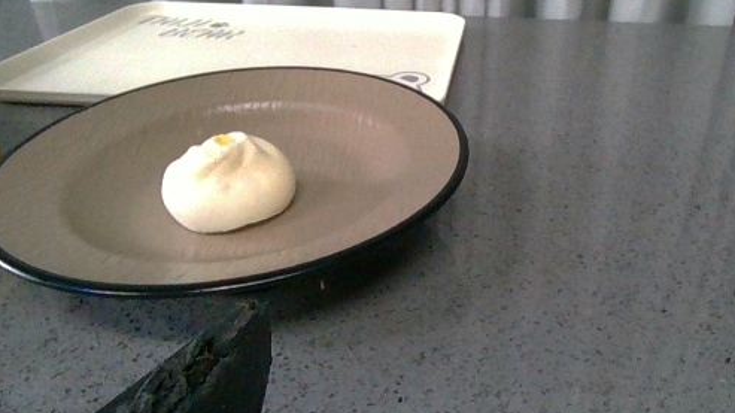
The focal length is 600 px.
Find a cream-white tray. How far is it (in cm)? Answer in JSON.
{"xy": [146, 43], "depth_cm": 59.7}
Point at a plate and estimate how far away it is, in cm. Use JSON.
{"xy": [73, 216], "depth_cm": 26.2}
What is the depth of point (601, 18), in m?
0.732
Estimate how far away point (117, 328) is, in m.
0.252
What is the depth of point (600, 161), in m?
0.394
